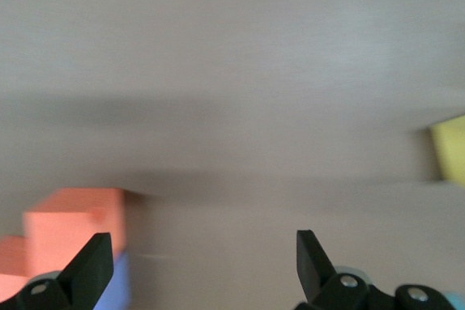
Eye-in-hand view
Input: left or right: which way does the yellow block at pixel 457,136 go to reach the light blue block at pixel 115,299?
Output: Left.
Input: Which way does the orange block at pixel 61,222 need to move, left or right, to be horizontally centred in the photo?
Output: Right.
Input: To move away from the yellow block at pixel 457,136, should the gripper go up or down in the image?
Output: Down.
Input: Which direction on screen, down or up, brings the light blue block at pixel 115,299 to the orange block at pixel 61,222?
Output: Up.
